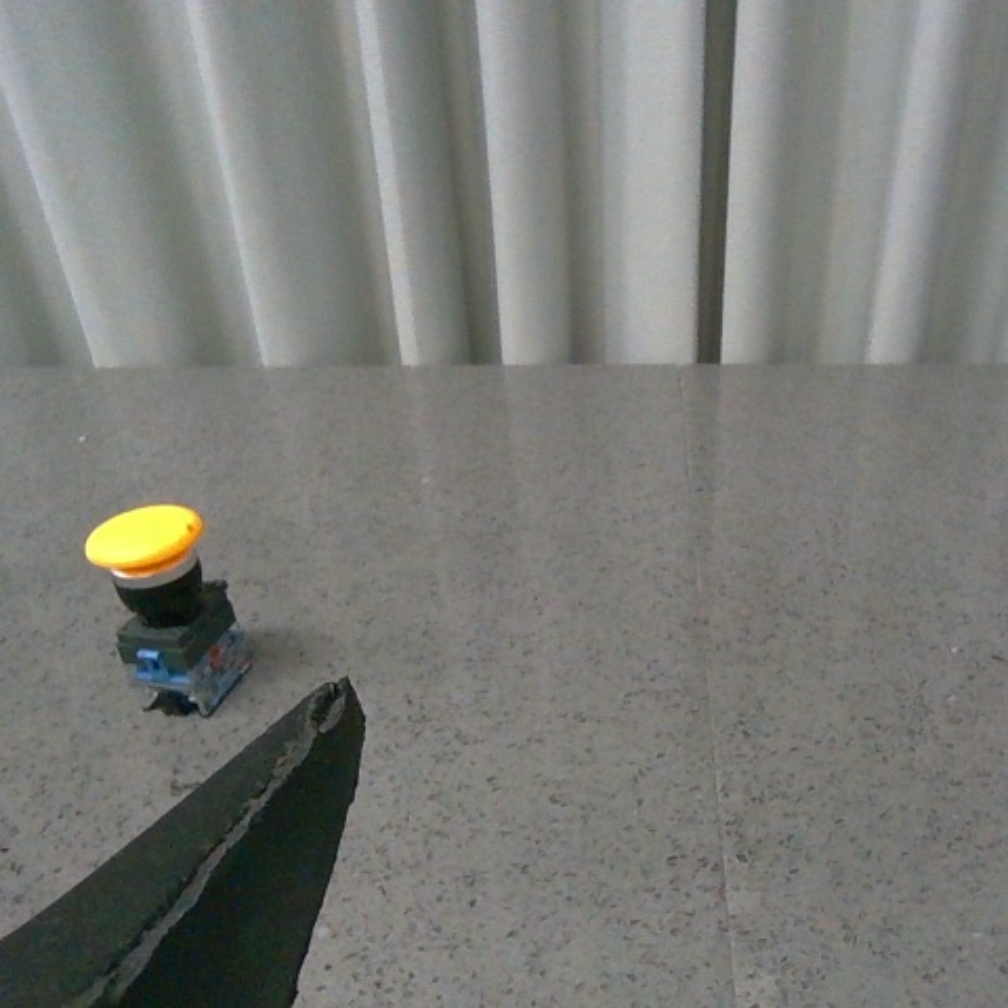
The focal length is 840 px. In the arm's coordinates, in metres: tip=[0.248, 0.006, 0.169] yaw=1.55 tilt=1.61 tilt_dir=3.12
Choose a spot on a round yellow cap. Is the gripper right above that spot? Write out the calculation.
Round yellow cap: pixel (139, 540)
Where the gripper would land: below the image
Error right in the image ≈ -0.174 m
Error up in the image ≈ 0.175 m
Image right, in the arm's axes = (cos(yaw), sin(yaw)) = (cos(1.55), sin(1.55)) = (0.021, 1.000)
Image up, in the arm's axes = (-sin(yaw), cos(yaw)) = (-1.000, 0.021)
Move = error right · image right + error up · image up = -0.174 · (0.021, 1.000) + 0.175 · (-1.000, 0.021) = (-0.179, -0.170) m
New position = tip + move = (0.248, 0.006) + (-0.179, -0.170) = (0.069, -0.164) m
Distance to move = √((-0.179)² + (-0.170)²) = 0.247 m
Lined up (within 0.02 m)? 0.247 ≥ 0.02, so no
